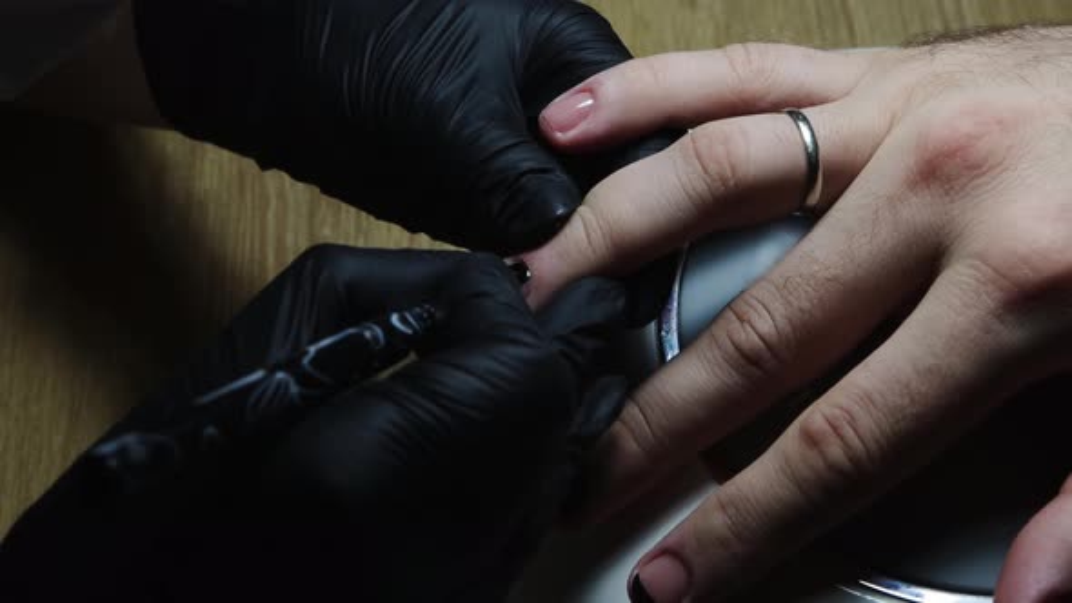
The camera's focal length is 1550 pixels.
> Which is the more distant of the ring on finger at [811, 162] and the spot at pixel [424, 473]?
Options: the spot at pixel [424, 473] | the ring on finger at [811, 162]
the ring on finger at [811, 162]
> i need the depth for the spot at pixel [909, 487]
Options: 60.2 cm | 7.1 cm | 29.6 cm | 14.5 cm
29.6 cm
> What's the range from the camera to the spot at pixel [662, 320]?
Options: 31.2 cm | 52.5 cm | 18.6 cm | 88.4 cm
31.2 cm
